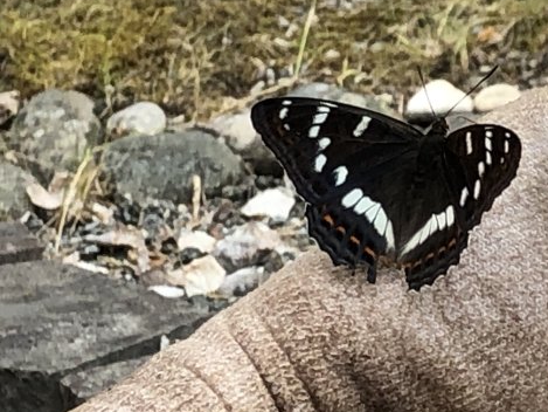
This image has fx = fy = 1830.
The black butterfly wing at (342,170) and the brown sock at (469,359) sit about 0.060 m from each other.
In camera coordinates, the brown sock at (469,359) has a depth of 0.458 m.
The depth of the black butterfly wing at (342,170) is 0.435 m.
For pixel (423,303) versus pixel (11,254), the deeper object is pixel (11,254).
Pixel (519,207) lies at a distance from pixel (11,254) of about 0.282 m.
